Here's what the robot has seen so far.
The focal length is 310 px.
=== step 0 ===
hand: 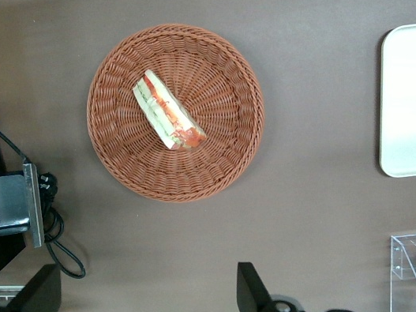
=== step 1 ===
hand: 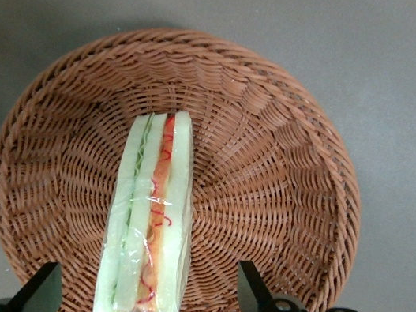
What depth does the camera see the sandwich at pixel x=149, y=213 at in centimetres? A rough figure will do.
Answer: About 20 cm.
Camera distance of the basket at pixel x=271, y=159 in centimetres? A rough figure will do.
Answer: About 26 cm.
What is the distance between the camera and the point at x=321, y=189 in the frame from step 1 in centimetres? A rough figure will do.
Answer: About 23 cm.
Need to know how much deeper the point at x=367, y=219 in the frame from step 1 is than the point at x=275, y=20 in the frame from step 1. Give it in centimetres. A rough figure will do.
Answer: About 4 cm.
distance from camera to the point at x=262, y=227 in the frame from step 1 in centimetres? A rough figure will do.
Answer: About 27 cm.
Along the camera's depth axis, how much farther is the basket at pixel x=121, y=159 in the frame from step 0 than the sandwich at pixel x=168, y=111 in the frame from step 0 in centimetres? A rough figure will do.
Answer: About 9 cm.
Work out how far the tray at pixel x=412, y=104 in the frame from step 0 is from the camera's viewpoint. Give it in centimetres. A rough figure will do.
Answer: About 55 cm.
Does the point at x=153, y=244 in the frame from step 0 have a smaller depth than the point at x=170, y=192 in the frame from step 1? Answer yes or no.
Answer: No.
